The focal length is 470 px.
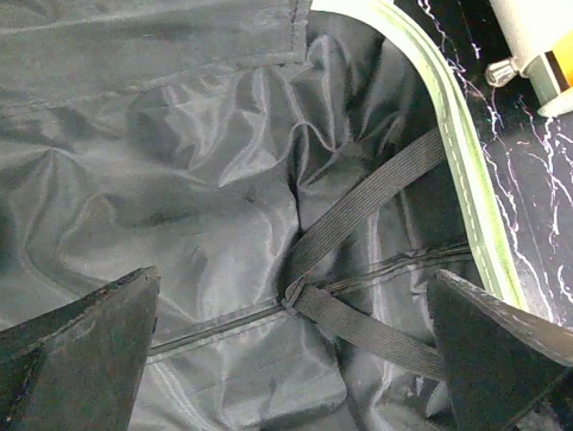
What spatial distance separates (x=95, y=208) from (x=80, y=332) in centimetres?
25.8

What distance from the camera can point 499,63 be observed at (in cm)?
42.7

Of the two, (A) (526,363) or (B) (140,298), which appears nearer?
(A) (526,363)

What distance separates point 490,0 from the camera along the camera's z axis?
0.402m

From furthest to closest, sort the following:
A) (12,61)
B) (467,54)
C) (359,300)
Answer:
(467,54) → (359,300) → (12,61)

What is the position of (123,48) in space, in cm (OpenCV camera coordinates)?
(-10.1, -10.3, 28.7)

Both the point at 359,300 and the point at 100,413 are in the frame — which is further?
the point at 359,300

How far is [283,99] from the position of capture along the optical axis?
36.6 centimetres

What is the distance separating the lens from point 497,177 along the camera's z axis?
0.438 metres

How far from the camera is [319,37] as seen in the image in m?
0.339

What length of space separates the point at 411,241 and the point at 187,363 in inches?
7.54

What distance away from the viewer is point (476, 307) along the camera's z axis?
10.8cm

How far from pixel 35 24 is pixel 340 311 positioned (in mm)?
267

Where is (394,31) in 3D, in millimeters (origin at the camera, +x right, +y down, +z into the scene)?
(73, -124, 312)

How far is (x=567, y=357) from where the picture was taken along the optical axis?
0.250 feet

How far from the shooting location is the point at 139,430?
31.7cm

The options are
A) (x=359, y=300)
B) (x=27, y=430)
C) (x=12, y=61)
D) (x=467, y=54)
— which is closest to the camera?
(x=27, y=430)

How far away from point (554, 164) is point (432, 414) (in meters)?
0.274

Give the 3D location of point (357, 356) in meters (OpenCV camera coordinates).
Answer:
(0.052, 0.104, 0.340)

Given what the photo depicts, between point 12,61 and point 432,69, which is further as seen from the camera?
point 432,69

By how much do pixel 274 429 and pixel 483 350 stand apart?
27.3 centimetres

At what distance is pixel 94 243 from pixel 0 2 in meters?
0.156

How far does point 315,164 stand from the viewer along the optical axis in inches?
14.72
